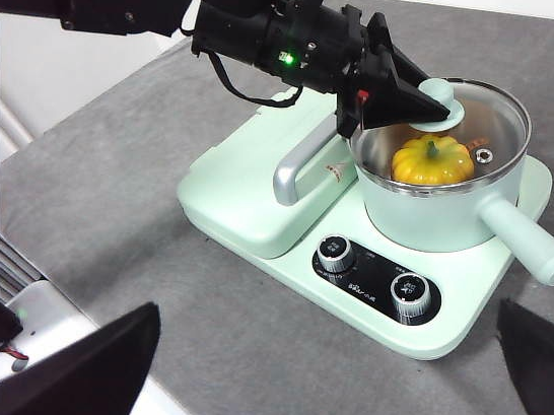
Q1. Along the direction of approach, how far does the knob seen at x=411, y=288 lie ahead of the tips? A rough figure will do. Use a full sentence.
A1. Projected onto the approach axis, the distance from the fingertips to the knob seen at x=411, y=288 comes to 24 centimeters.

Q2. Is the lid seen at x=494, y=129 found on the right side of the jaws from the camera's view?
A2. Yes.

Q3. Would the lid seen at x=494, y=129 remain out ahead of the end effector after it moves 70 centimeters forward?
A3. No.

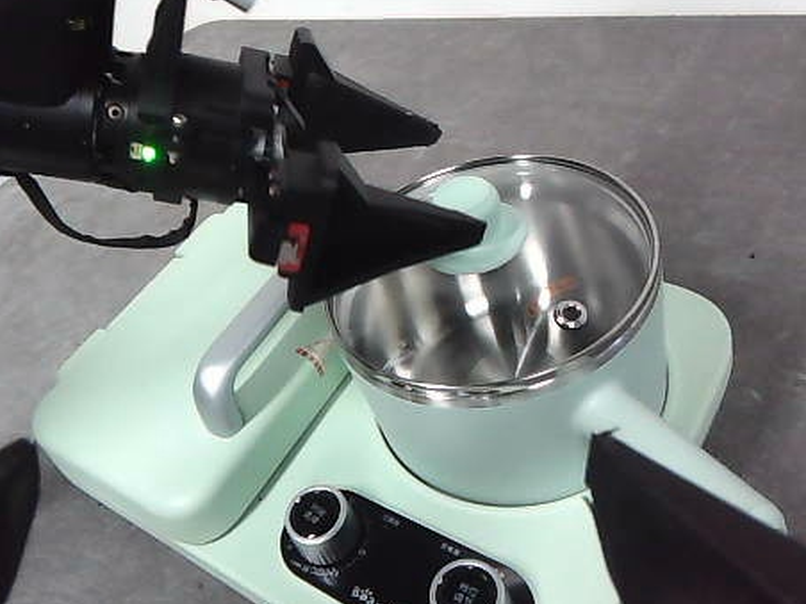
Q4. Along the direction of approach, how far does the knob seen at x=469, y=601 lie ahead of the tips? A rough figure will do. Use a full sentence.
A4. Projected onto the approach axis, the distance from the fingertips to the knob seen at x=469, y=601 comes to 16 centimeters.

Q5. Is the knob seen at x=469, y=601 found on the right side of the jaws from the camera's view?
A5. Yes.

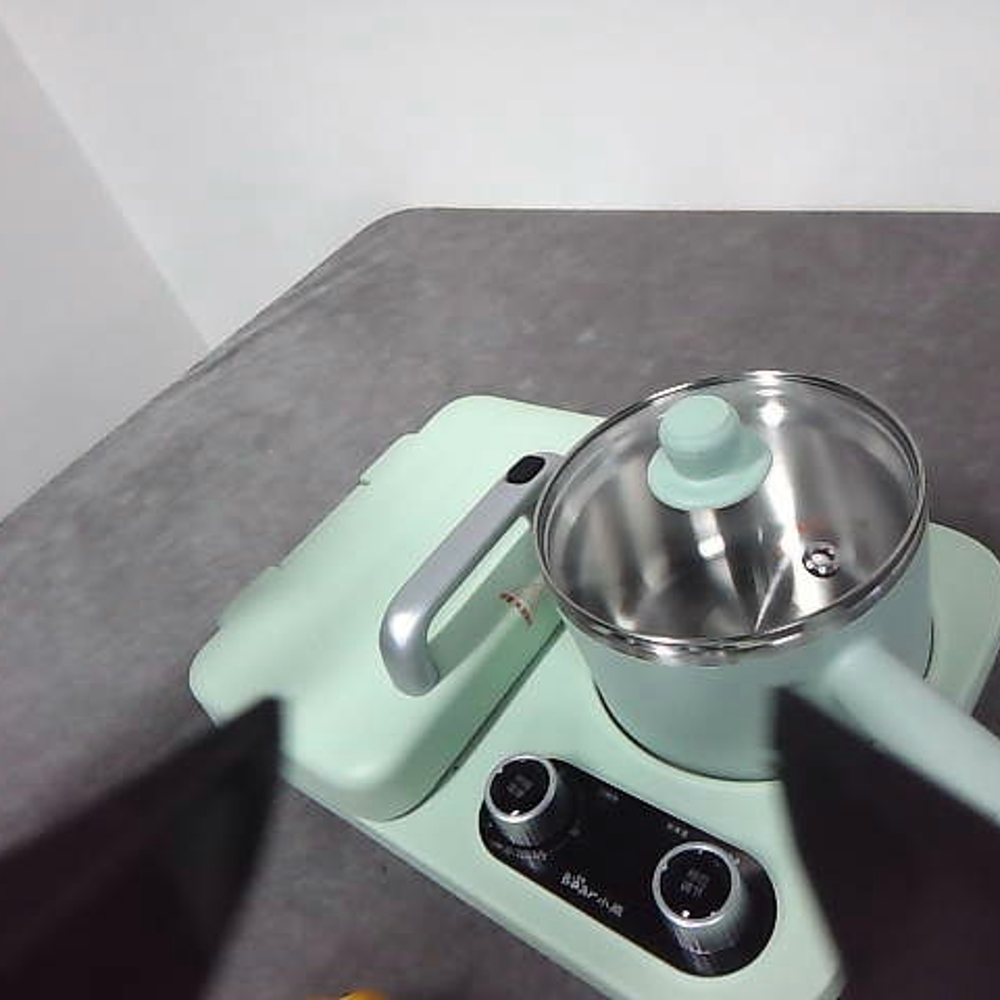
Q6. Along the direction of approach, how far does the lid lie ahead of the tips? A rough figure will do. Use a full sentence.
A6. Projected onto the approach axis, the distance from the fingertips to the lid comes to 24 centimeters.

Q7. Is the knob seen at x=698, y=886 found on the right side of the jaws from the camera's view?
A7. Yes.

